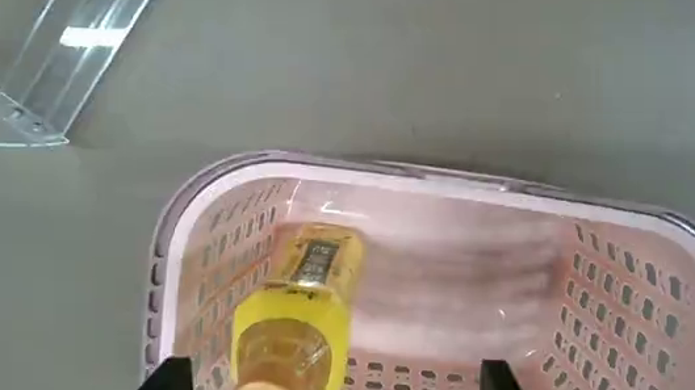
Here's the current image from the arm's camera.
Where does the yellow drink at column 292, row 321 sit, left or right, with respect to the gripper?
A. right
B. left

B

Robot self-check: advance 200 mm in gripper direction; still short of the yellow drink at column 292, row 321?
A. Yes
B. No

B

